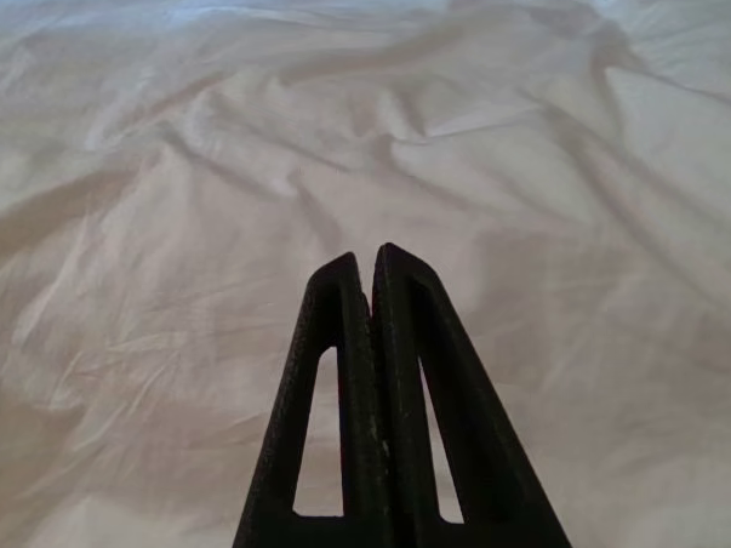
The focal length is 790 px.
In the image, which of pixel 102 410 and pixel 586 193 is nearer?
pixel 102 410

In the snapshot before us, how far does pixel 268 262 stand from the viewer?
34.3 centimetres

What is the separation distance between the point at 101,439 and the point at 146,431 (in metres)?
0.022

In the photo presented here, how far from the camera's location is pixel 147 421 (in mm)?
329

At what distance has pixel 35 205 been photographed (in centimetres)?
35.6

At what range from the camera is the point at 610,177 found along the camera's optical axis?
38.5 centimetres

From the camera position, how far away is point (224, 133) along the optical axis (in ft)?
1.312

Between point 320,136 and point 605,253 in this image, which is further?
point 320,136

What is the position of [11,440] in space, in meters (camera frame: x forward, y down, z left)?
(0.334, 0.074, 0.157)

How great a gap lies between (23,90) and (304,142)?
0.536 feet

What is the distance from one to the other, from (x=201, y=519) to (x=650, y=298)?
0.211 meters

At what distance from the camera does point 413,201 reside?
363mm

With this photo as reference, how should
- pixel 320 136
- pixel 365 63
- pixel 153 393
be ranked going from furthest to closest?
1. pixel 365 63
2. pixel 320 136
3. pixel 153 393

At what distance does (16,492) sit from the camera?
1.091ft

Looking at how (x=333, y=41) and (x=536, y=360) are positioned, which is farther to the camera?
(x=333, y=41)

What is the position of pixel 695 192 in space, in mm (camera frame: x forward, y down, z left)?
(383, -38, -152)

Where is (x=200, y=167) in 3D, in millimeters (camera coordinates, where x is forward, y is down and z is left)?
(371, -50, 79)

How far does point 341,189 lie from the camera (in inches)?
14.46

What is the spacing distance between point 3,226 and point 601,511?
11.33 inches

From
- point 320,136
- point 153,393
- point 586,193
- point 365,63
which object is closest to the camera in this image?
point 153,393

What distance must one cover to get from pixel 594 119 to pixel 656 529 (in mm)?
208

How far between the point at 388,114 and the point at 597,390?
18.6 cm

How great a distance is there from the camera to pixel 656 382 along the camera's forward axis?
13.20 inches
